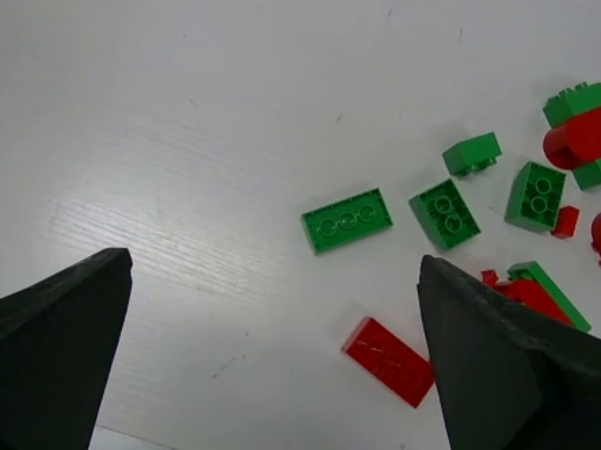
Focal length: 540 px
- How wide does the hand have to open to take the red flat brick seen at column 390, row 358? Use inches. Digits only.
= 1.2
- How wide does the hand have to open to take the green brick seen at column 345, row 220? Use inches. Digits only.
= 1.3
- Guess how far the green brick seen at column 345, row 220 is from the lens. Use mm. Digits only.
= 405
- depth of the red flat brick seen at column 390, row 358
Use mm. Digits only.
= 377
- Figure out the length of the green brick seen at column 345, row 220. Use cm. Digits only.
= 6.4
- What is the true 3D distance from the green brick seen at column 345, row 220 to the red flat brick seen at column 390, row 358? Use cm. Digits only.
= 10.5
